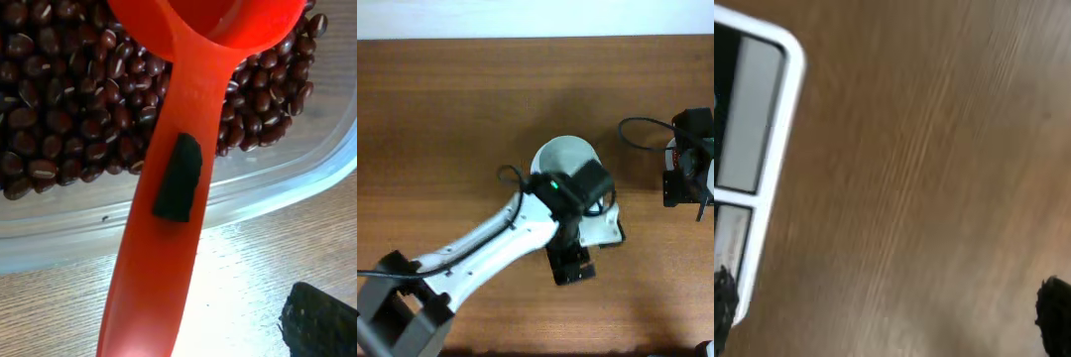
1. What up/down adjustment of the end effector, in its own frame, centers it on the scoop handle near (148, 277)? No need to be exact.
0.02 meters up
